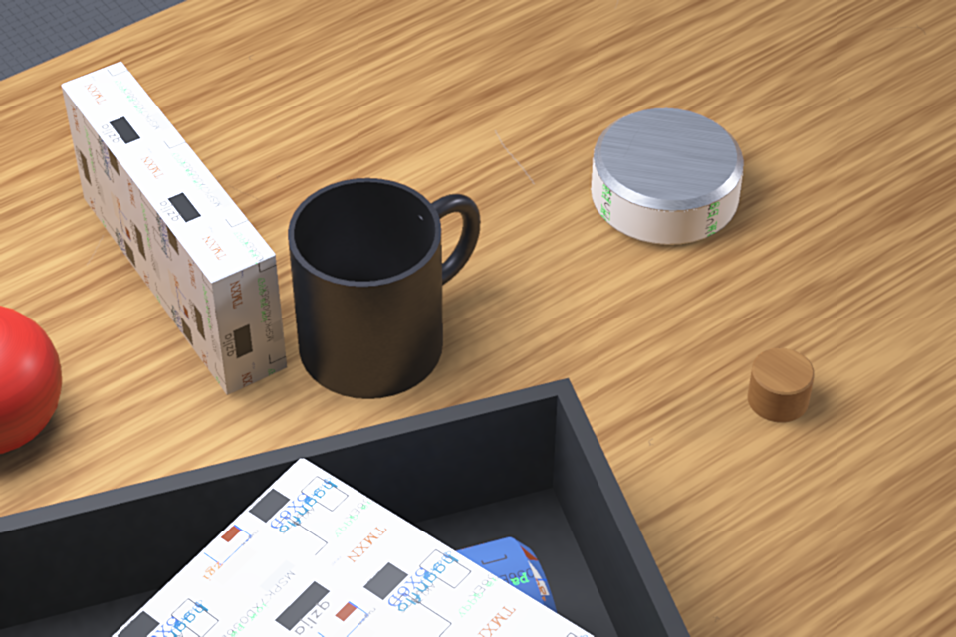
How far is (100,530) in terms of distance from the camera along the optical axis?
89.0cm

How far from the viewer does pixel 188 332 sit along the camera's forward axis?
103.8cm

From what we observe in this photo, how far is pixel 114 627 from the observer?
0.920 m

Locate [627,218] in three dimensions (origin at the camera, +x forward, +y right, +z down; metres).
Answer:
(1.089, 0.084, -0.056)

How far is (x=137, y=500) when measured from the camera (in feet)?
2.895

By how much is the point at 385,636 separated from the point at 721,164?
417mm

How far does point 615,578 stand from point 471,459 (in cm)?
9.5

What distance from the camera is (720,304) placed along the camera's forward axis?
1068mm

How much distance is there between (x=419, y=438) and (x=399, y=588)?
0.430 feet

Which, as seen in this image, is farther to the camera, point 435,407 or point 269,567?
point 435,407

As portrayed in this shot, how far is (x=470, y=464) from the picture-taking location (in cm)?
94.2

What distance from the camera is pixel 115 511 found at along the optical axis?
0.883m

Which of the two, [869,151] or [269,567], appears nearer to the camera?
[269,567]

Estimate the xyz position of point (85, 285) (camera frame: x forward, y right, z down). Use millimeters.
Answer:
(1076, -218, -19)

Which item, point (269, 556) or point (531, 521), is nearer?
point (269, 556)

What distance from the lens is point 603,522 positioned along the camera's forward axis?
0.895m

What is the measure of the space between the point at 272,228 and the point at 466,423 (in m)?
0.241
